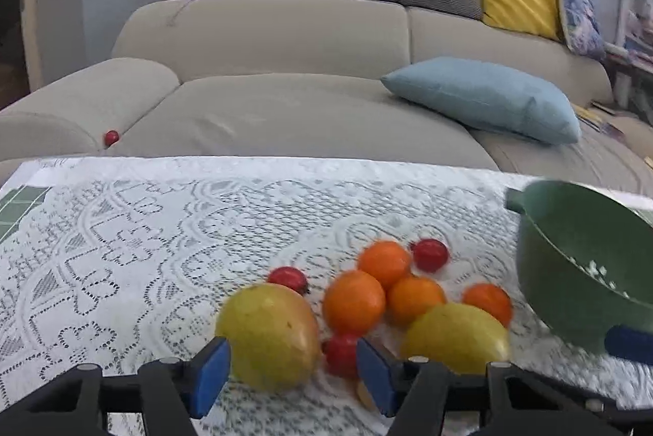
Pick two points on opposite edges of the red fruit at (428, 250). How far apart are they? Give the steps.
Real span: about 3.0 cm
Edges: (425, 239), (436, 271)
Span in pixels = sqrt((436 - 425)^2 + (271 - 239)^2) = 34 px
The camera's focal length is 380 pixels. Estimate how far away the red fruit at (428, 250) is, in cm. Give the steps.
Distance from the camera = focal length * real span / span in pixels = 380 * 3.0 / 34 = 33.5 cm
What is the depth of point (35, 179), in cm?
47.9
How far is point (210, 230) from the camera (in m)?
0.375
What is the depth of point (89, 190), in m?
0.444
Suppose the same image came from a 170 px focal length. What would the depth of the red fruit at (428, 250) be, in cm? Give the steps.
Distance from the camera = focal length * real span / span in pixels = 170 * 3.0 / 34 = 15.0 cm
